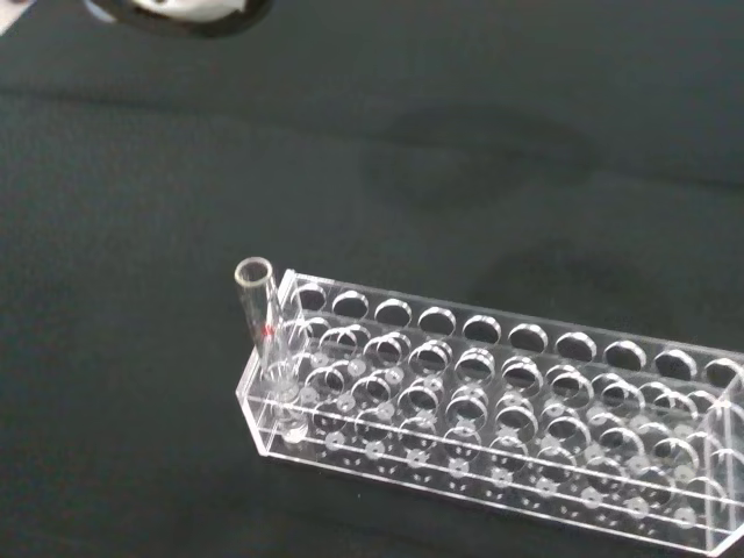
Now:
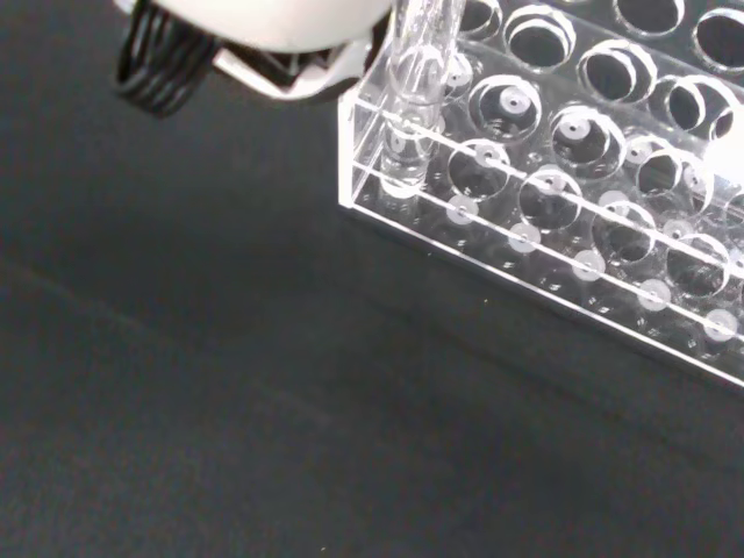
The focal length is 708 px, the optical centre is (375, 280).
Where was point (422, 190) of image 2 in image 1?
[306, 436]
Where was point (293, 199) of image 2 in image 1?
[230, 458]
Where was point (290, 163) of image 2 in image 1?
[225, 436]
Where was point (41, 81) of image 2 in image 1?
[66, 421]
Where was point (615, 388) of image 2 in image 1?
[448, 535]
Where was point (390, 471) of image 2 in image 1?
out of view
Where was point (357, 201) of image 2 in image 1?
[271, 450]
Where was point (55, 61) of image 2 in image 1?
[74, 406]
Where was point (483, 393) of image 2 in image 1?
out of view
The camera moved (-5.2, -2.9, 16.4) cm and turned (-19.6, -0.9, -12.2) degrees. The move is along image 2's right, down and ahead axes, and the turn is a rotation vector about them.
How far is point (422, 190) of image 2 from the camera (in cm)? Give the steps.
Match in image 1: (306, 436)
Lens distortion: small
Corrected for the turn = (306, 436) rotated by (19.6, 0.9, 12.2) degrees = (313, 176)
Parallax in x = 313 - 422 = -109 px
Pixels from centre = 313 - 375 = -62 px
Depth = (focal length × move right - pixels from centre × move ahead) / parallax = (708 × (-5.2) - (-62) × 16.4) / (-109) = (-3681.6 - (-1016.8)) / (-109) = -2664.8 / (-109) = 24.4 cm
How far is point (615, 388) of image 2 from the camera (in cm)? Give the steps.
Match in image 1: (448, 535)
Lens distortion: small
Corrected for the turn = (448, 535) rotated by (19.6, 0.9, 12.2) degrees = (427, 294)
Parallax in x = 427 - 615 = -188 px
Pixels from centre = 427 - 375 = 52 px
Depth = (focal length × move right - pixels from centre × move ahead) / parallax = (708 × (-5.2) - 52 × 16.4) / (-188) = (-3681.6 - 852.8) / (-188) = -4534.4 / (-188) = 24.1 cm
